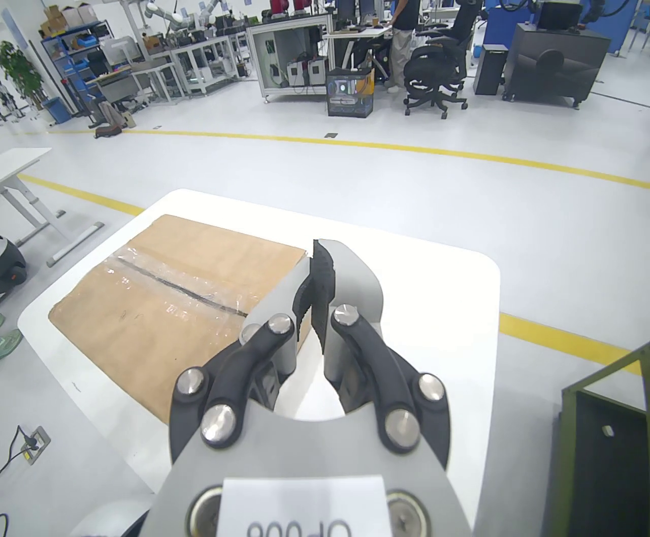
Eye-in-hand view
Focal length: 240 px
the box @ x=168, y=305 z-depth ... 30.6 cm
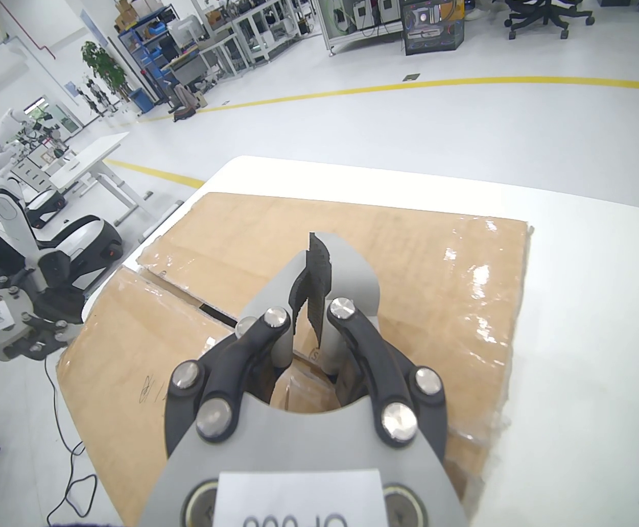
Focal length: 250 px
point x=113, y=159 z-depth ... 363.1 cm
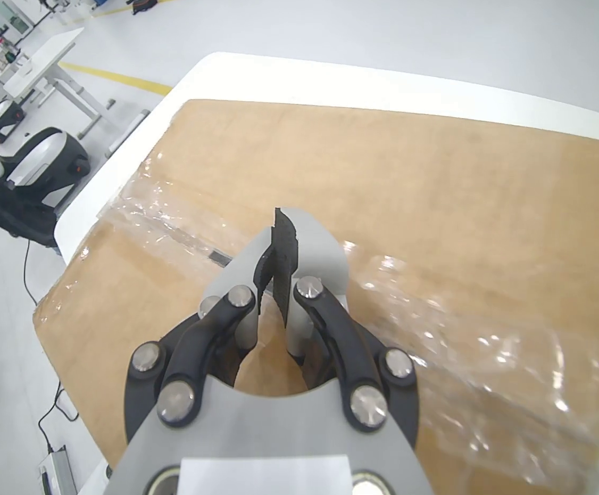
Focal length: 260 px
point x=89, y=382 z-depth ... 14.2 cm
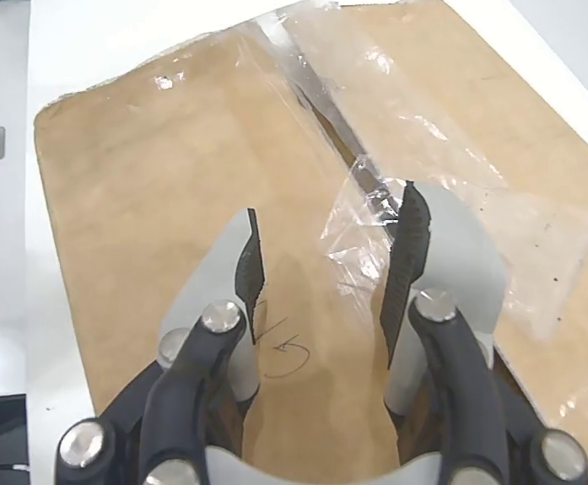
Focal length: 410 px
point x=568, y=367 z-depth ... 14.0 cm
